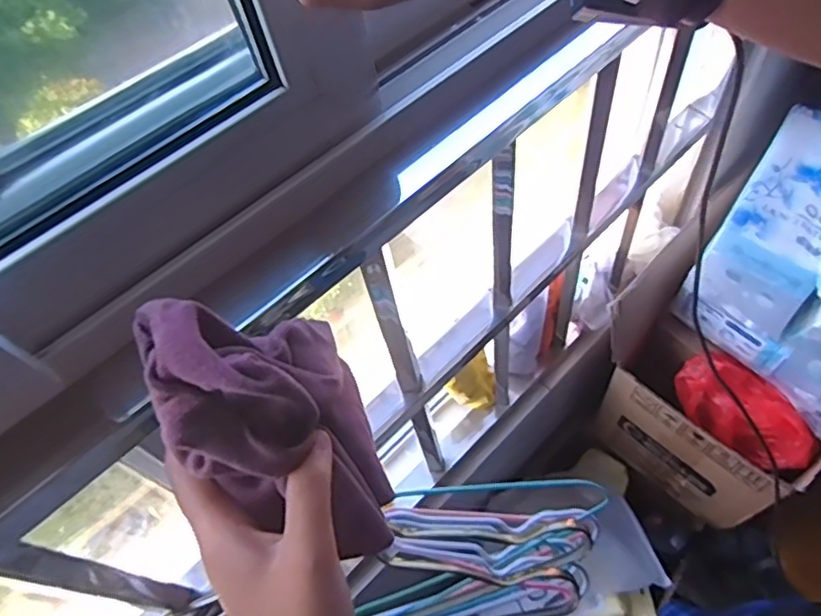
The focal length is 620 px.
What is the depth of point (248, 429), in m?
0.242
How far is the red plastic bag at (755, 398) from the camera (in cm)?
87.7
